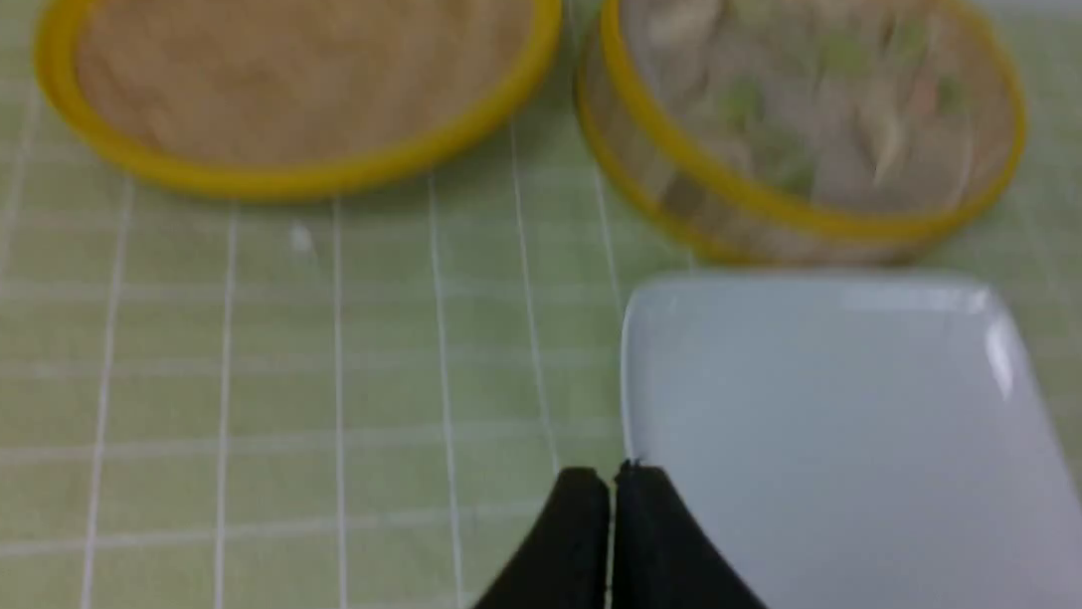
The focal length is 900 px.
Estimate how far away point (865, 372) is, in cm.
48.2
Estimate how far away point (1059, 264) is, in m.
0.561
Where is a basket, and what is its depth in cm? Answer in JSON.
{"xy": [799, 223], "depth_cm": 45.4}
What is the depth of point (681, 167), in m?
0.457
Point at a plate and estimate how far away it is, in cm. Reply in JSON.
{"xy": [849, 456], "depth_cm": 45.8}
